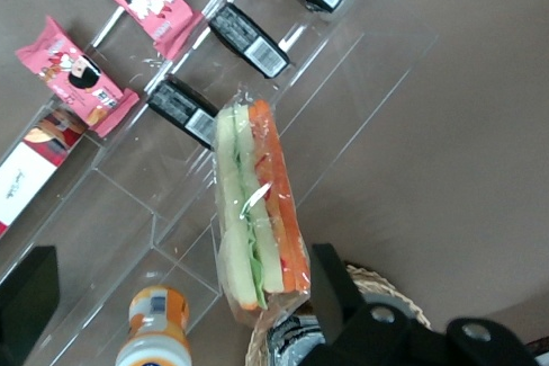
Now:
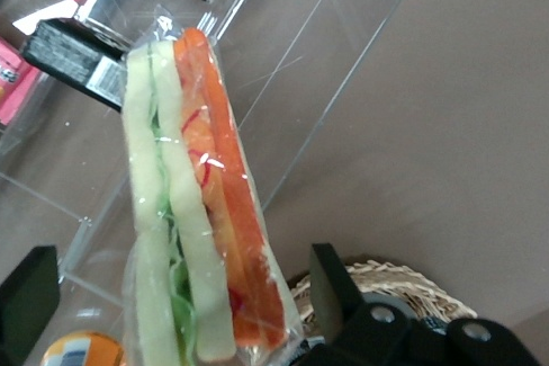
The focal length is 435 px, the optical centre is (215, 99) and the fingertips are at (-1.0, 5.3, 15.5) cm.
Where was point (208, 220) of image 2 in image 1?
[269, 220]
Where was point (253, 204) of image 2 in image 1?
[294, 213]
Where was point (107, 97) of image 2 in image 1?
[198, 135]
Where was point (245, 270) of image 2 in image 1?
[289, 249]
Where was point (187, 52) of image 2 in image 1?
[257, 115]
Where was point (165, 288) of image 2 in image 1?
[247, 254]
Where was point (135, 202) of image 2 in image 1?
[227, 206]
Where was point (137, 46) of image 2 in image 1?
[226, 108]
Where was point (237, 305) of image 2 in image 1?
[284, 266]
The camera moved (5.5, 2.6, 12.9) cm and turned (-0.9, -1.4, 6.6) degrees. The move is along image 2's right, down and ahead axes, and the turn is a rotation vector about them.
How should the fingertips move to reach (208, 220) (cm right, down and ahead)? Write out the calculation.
Match in image 1: (269, 220)
Lens distortion: small
Corrected for the turn = (269, 220) rotated by (0.9, 1.4, -6.6) degrees = (293, 206)
Shift in x = 293 − 208 = 85 px
Pixels from centre = 293 − 215 = 78 px
Depth = (focal length × move right − pixels from centre × move ahead) ÷ shift = (435 × 5.5 − 78 × 12.9) ÷ 85 = (2392.5 − 1006.2) ÷ 85 = 1386.3 ÷ 85 = 16.3 cm
Right of the camera = (x − centre x) × depth ÷ focal length = (208 − 215) × 16.3 ÷ 435 = -0.3 cm
Down from the camera = (y − centre y) × depth ÷ focal length = (220 − 99) × 16.3 ÷ 435 = 4.5 cm
From the fingertips = (right, down, depth) − fingertips = (-0.3, 4.5, 16.3) − (-1.0, 5.3, 15.5) = (0.7, -0.8, 0.8) cm
Between the fingers? maybe
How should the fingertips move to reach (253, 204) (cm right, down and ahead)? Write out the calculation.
Match in image 1: (294, 213)
Lens distortion: small
Corrected for the turn = (294, 213) rotated by (0.9, 1.4, -6.6) degrees = (317, 196)
Shift in x = 317 − 253 = 64 px
Pixels from centre = 317 − 215 = 102 px
Depth = (focal length × move right − pixels from centre × move ahead) ÷ shift = (435 × 5.5 − 102 × 12.9) ÷ 64 = (2392.5 − 1315.8) ÷ 64 = 1076.7 ÷ 64 = 16.8 cm
Right of the camera = (x − centre x) × depth ÷ focal length = (253 − 215) × 16.8 ÷ 435 = 1.5 cm
Down from the camera = (y − centre y) × depth ÷ focal length = (204 − 99) × 16.8 ÷ 435 = 4.1 cm
From the fingertips = (right, down, depth) − fingertips = (1.5, 4.1, 16.8) − (-1.0, 5.3, 15.5) = (2.5, -1.2, 1.3) cm
Between the fingers? maybe
